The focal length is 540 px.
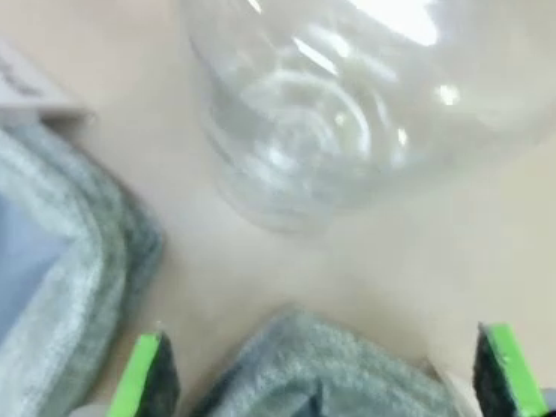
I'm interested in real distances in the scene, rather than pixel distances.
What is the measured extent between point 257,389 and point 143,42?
17.4 cm

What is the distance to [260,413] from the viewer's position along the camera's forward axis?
225 mm

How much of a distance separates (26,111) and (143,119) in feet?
0.22

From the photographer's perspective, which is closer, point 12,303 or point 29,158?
point 29,158

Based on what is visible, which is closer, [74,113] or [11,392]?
[11,392]

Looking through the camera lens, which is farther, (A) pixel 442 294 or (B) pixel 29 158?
(A) pixel 442 294

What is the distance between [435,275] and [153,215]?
0.450 ft

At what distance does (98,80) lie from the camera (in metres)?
0.25

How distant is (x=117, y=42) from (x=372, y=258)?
16.2 centimetres

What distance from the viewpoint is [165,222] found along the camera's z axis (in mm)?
248

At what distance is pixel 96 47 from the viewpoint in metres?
0.25

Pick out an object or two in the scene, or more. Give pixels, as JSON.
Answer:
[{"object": "clear squat bottle", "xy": [414, 14]}]

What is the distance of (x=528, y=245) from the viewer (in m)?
0.26

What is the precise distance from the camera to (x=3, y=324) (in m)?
0.23

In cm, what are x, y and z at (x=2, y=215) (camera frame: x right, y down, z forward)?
(-13.0, 0.4, 23.5)

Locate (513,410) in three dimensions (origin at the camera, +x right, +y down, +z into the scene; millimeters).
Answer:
(49, 43, 103)

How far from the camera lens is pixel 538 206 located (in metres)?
0.26

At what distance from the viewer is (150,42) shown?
0.25m
